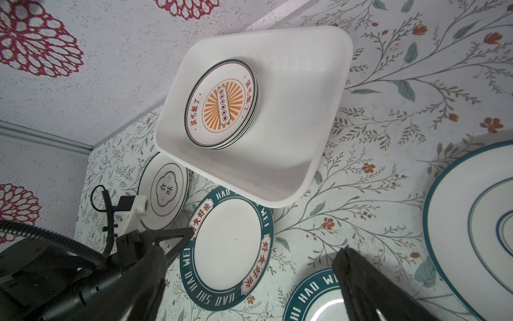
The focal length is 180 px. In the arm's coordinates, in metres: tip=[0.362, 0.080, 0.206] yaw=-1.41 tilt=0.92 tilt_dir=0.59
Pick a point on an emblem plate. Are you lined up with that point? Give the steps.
Emblem plate: pixel (164, 191)
Going straight down, the gripper lands at: (321, 239)
Gap right in the picture ≈ -0.354 m
Gap up in the picture ≈ 0.090 m
Picture right, in the arm's axes = (cos(yaw), sin(yaw)) = (cos(-1.41), sin(-1.41)) = (0.160, -0.987)
Picture up, in the arm's axes = (-sin(yaw), cos(yaw)) = (0.987, 0.160)
Move = gap right × picture right + gap up × picture up = -0.354 × (0.160, -0.987) + 0.090 × (0.987, 0.160) = (0.032, 0.364) m
New position = tip + move = (0.362, 0.080) + (0.032, 0.364) = (0.394, 0.444) m
Distance to move = √(0.032² + 0.364²) = 0.365 m
Lined up (within 0.02 m)? 0.365 ≥ 0.02, so no
